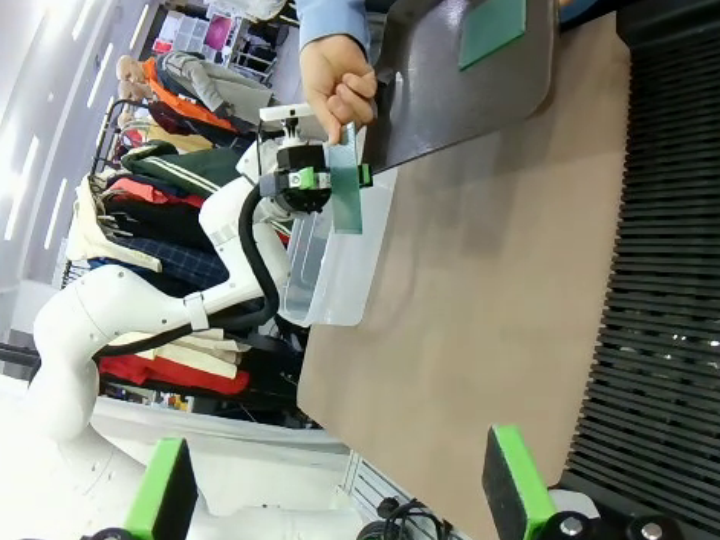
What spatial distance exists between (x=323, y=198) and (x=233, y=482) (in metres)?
1.55

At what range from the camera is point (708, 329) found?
1.138 feet

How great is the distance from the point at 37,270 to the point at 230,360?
5720 millimetres

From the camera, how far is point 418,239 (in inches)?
32.21

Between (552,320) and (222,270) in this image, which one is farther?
(222,270)

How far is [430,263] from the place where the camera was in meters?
0.77

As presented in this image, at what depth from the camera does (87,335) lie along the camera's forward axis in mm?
687

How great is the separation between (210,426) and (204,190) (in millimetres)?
1004

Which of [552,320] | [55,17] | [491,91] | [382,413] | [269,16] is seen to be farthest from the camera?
[55,17]

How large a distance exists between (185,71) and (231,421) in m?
2.10

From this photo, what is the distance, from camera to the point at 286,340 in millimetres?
2358

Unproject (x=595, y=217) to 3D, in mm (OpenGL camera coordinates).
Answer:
(231, 52, -506)

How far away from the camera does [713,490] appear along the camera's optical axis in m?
0.30

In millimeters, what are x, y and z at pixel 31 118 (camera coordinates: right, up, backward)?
(-3237, 1534, -4653)

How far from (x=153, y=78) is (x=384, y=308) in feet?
9.74

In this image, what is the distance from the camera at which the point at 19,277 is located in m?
5.70

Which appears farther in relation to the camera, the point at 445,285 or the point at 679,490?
the point at 445,285

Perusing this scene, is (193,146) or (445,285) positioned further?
(193,146)

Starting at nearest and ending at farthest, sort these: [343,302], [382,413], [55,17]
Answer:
[382,413], [343,302], [55,17]

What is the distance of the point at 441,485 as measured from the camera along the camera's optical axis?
62.1 centimetres

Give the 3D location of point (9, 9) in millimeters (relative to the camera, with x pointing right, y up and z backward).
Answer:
(-2483, 1905, -3086)

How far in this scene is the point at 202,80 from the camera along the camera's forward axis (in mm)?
3123

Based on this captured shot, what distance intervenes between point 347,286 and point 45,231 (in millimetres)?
7063
